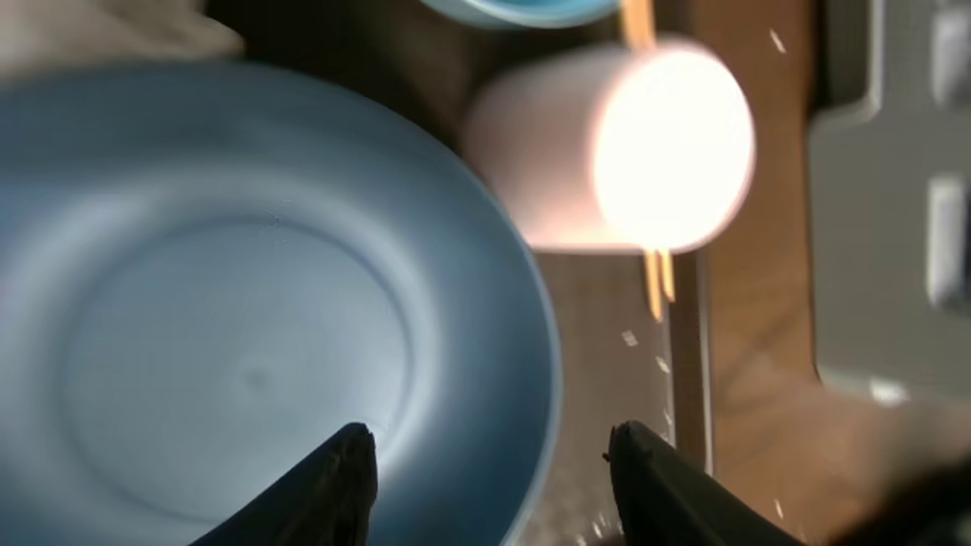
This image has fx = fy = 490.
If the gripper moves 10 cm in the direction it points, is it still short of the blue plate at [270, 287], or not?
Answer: no
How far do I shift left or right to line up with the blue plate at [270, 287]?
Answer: Roughly 7.6 cm to the left.
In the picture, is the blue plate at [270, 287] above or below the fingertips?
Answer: In the picture, the blue plate at [270, 287] is above the fingertips.
